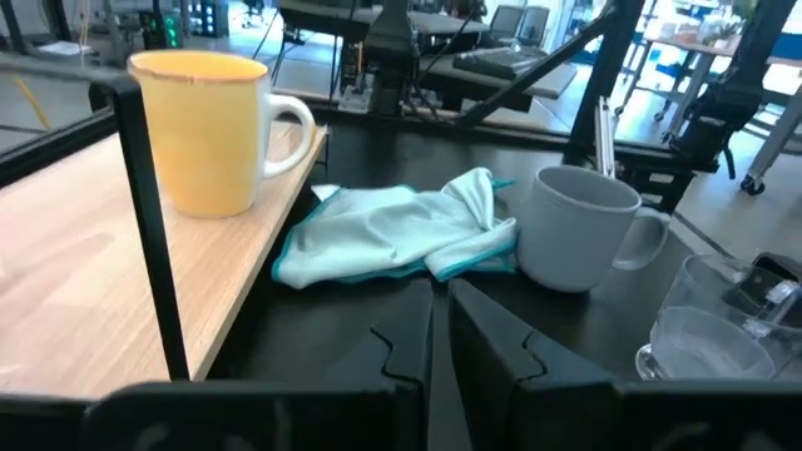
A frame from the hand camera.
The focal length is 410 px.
The handle located at (282, 104) — how much sideways and how much up or down to line up? -> 4.1 inches left, 1.6 inches up.
How far do I shift left or right to line up with the orange mug located at (213, 107)? -> 5.1 inches left.
Which way, and how far, should the hand shift sideways to be centered on the light blue cloth located at (389, 232)? -> 1.0 inches left.
Which vertical adjustment, up or down in the camera picture, aims the jaws straight at the orange mug located at (213, 107)? -> Up.
